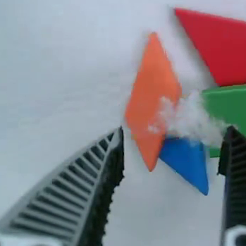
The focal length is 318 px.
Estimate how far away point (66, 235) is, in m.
0.08
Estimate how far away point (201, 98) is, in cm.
16.3
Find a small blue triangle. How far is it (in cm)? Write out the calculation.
Position in the image: (188, 162)
Edge pixels: (179, 175), (203, 145)
Size in pixels = sqrt((203 - 179)^2 + (175 - 145)^2) = 38 px
Actual size ≈ 2.3 cm
Distance = focal length * actual size / size in pixels = 318 * 2.3 / 38 = 19.2 cm
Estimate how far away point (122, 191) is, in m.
0.21
